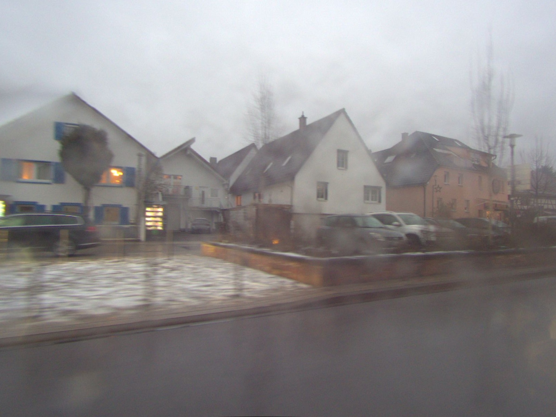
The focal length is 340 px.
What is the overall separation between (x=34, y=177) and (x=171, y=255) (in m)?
12.9

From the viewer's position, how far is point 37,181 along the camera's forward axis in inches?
711

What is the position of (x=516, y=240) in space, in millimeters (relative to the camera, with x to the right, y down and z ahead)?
(7578, 977, 11283)

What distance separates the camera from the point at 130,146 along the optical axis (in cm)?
2012

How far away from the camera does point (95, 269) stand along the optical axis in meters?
8.13

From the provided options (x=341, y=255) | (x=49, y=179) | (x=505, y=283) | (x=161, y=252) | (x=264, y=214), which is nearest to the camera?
(x=341, y=255)

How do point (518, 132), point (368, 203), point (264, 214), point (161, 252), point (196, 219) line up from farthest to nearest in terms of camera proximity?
point (196, 219), point (368, 203), point (518, 132), point (161, 252), point (264, 214)

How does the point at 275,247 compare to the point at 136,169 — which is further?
the point at 136,169

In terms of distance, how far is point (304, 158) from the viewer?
2462cm

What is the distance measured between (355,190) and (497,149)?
1565cm

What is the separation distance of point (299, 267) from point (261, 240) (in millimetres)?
3112

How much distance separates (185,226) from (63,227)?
84.4ft

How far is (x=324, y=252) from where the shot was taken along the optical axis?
7.13 metres

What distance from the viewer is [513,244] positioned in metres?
10.4

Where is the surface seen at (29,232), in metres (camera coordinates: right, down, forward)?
(-7.98, 0.73, 10.61)

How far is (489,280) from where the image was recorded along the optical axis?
8.04 m

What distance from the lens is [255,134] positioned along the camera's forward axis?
11753mm

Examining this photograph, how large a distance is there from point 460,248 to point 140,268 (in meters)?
8.12

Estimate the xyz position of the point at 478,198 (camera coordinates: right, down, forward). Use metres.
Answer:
(22.19, -1.06, 39.11)

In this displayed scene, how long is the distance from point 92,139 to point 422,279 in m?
17.0

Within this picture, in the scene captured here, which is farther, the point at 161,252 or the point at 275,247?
the point at 161,252

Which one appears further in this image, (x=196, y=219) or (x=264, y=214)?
(x=196, y=219)

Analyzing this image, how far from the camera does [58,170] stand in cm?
1846
